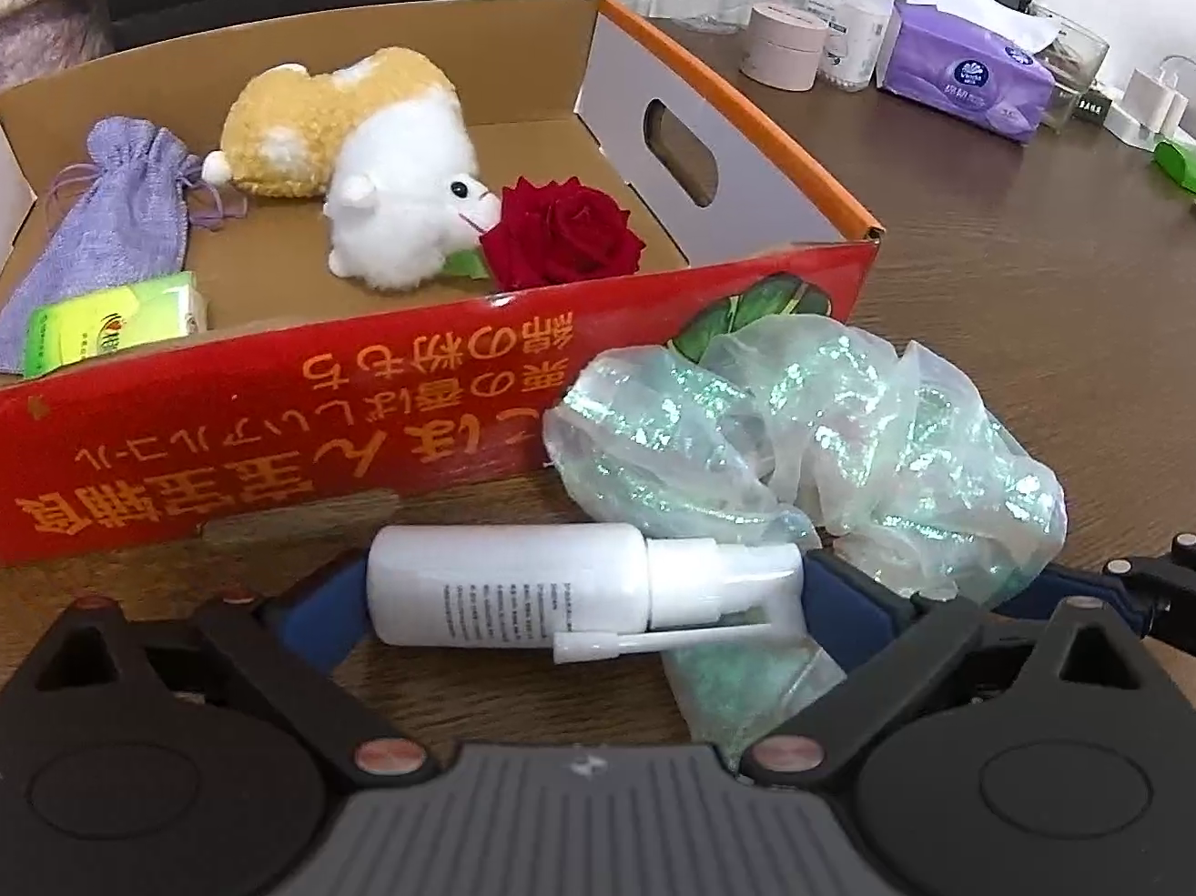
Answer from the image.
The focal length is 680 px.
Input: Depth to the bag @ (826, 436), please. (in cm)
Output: Its depth is about 14.6 centimeters.
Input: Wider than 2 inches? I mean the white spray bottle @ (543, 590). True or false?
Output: false
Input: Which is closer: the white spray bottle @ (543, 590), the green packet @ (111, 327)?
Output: It's the white spray bottle.
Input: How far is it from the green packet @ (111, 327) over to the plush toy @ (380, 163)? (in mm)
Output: About 107 millimeters apart.
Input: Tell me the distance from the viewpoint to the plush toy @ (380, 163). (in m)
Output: Somewhere near 0.217 meters.
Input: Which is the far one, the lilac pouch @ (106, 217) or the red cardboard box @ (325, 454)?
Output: It would be the lilac pouch.
